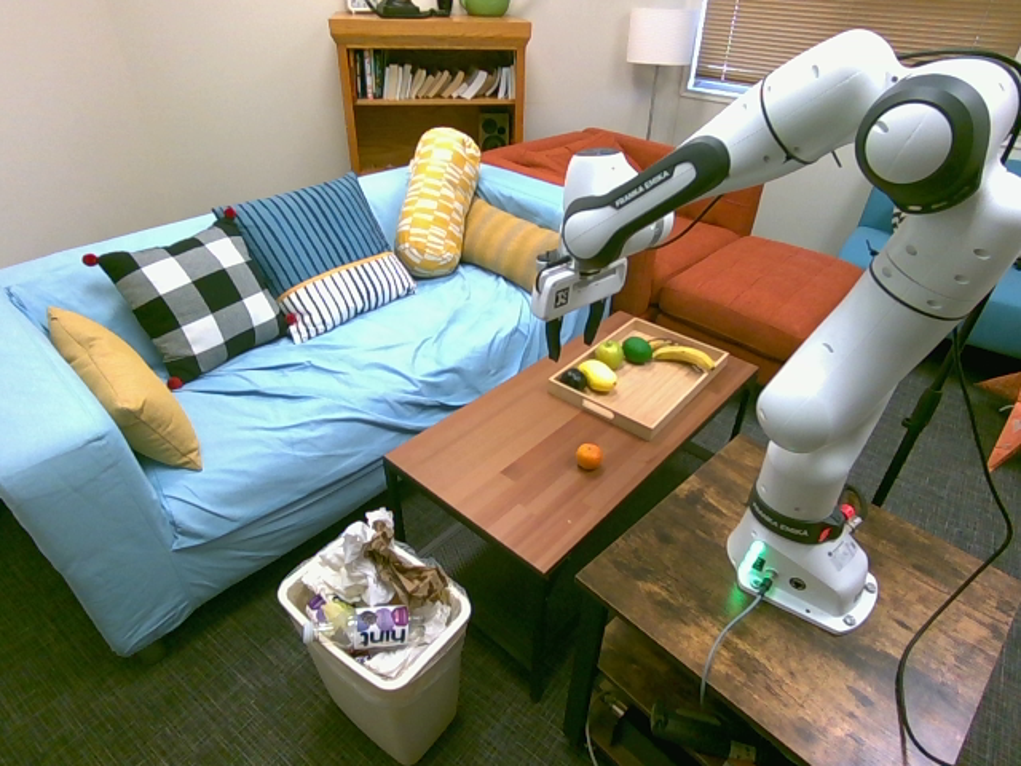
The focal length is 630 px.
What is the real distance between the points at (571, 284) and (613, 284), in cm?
10.9
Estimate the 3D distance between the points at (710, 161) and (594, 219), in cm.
16.8
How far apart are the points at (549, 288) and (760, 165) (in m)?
0.363
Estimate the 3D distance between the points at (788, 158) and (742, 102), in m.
0.083
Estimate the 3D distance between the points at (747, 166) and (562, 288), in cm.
35.8
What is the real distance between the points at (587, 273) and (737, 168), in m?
0.333
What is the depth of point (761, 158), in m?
0.725
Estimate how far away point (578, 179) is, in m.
0.940
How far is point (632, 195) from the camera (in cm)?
80.1
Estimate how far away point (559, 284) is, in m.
1.006
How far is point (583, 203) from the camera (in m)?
0.857
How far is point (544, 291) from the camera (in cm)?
99.9
